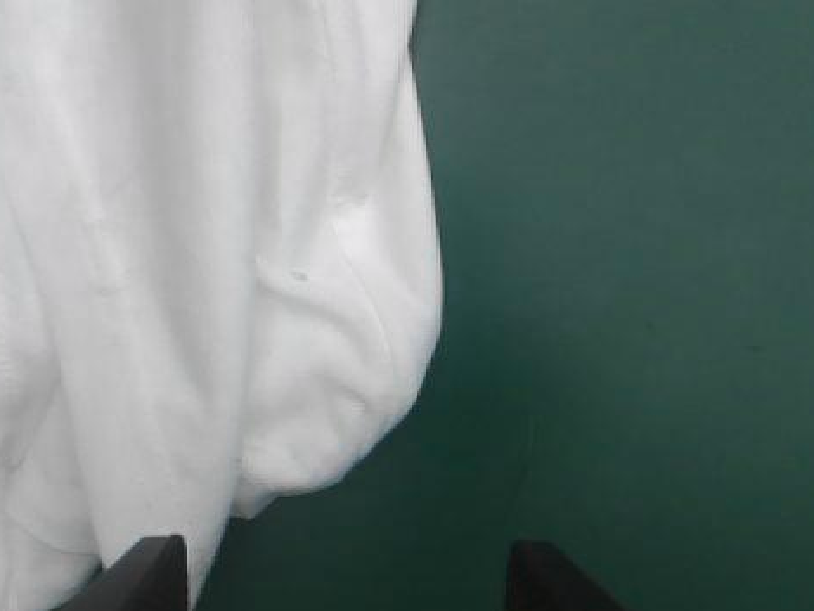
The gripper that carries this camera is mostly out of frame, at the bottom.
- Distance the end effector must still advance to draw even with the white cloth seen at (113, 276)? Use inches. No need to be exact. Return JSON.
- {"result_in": 4}
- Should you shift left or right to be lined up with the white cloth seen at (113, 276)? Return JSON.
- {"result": "left"}
